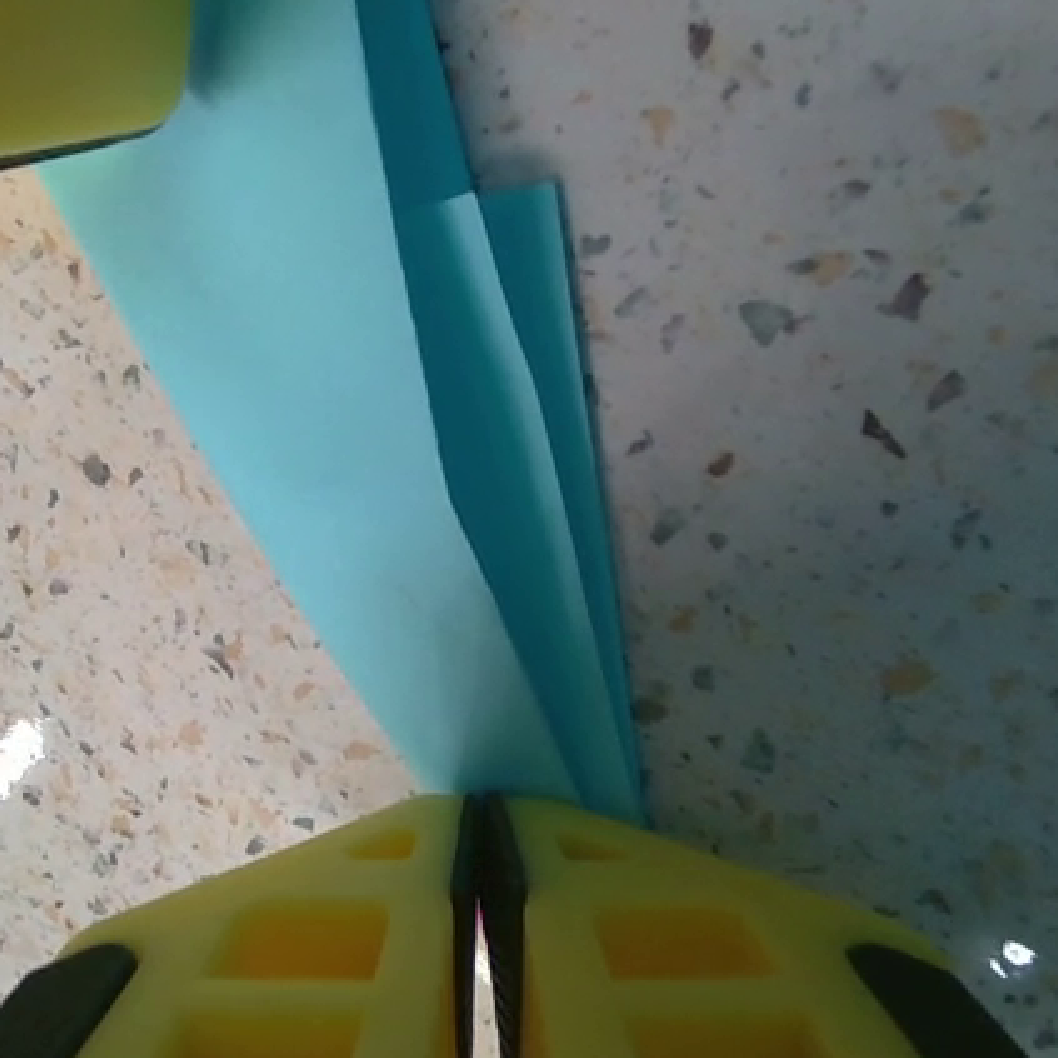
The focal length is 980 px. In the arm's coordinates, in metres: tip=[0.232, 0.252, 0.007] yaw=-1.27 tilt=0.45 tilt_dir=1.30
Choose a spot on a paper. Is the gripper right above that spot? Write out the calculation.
Paper: at (321, 421)
Spot straight below the gripper: (497, 831)
Offset right in the picture ~ -0.016 m
Offset up in the picture ~ 0.040 m
Picture right, in the arm's axes = (cos(yaw), sin(yaw)) = (cos(-1.27), sin(-1.27)) = (0.296, -0.955)
Picture up, in the arm's axes = (-sin(yaw), cos(yaw)) = (0.955, 0.296)
Move = offset right * picture right + offset up * picture up = -0.016 * (0.296, -0.955) + 0.040 * (0.955, 0.296) = (0.033, 0.027) m
Goal = tip + move = (0.232, 0.252) + (0.033, 0.027) = (0.265, 0.279) m
Distance to move = sqrt(0.033**2 + 0.027**2) = 0.043 m
Lined up (within 0.02 m)? 0.043 >= 0.02, so no
